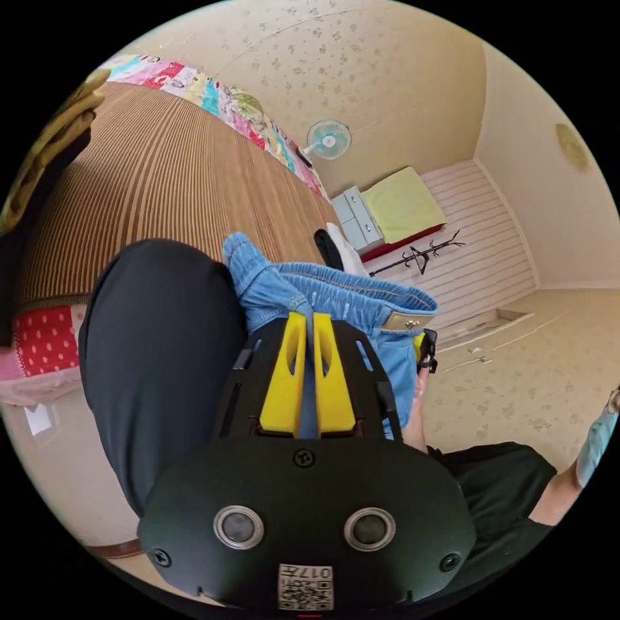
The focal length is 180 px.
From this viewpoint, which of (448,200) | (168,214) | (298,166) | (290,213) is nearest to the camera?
(168,214)

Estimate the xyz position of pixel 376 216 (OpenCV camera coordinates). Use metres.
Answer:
(1.121, -1.819, 2.882)

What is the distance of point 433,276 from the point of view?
9.635ft

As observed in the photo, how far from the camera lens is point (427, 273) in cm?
297.6

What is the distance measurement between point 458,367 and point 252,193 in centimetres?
220.3

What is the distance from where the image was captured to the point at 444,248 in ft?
8.980

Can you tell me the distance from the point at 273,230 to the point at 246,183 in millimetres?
250

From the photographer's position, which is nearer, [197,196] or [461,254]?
[197,196]

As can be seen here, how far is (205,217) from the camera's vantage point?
15.66 inches

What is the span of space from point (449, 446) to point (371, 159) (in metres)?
3.639

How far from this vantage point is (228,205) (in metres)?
0.496

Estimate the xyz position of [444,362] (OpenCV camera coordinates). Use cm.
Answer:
(151.5, 53.0, 175.2)

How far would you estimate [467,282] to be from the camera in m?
2.632

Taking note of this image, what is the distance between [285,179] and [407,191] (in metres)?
2.756

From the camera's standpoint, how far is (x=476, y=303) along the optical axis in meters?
2.604

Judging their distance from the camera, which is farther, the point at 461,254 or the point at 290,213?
the point at 461,254

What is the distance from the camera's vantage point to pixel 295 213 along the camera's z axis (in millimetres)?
952

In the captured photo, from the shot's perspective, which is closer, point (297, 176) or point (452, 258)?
point (297, 176)

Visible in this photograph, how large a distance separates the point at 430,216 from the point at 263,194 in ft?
10.008

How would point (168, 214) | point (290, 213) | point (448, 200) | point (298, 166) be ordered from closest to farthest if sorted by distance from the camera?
point (168, 214)
point (290, 213)
point (298, 166)
point (448, 200)

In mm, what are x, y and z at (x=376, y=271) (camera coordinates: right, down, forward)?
(1217, -879, 3342)

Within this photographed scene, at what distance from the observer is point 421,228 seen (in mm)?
2573

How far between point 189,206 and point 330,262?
88.5 cm
